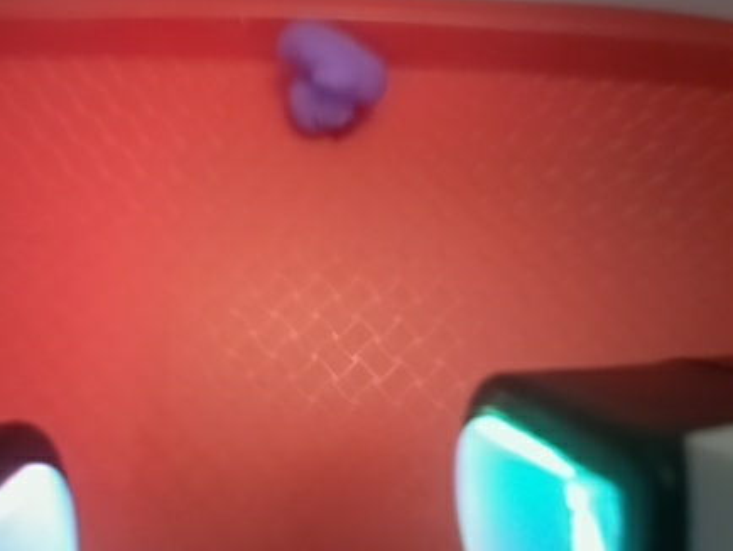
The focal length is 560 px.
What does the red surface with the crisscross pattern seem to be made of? It seems to be made of plastic.
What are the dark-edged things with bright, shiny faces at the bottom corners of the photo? They are the fingers of the gripper.
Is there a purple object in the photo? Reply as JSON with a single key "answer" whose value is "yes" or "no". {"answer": "yes"}
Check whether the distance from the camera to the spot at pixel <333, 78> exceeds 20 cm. No
